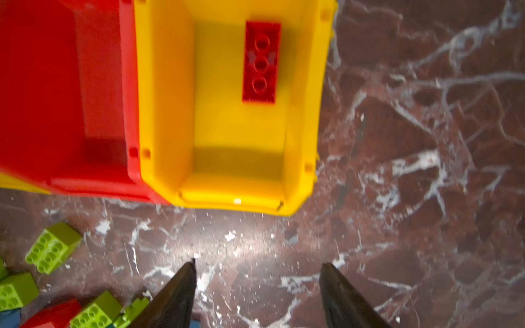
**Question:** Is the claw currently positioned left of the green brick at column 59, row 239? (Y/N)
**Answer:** N

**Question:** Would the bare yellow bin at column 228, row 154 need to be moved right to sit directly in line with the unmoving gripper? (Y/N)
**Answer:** Y

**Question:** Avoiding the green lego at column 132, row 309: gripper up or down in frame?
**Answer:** Up

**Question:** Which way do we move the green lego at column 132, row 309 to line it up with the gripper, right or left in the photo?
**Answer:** Right

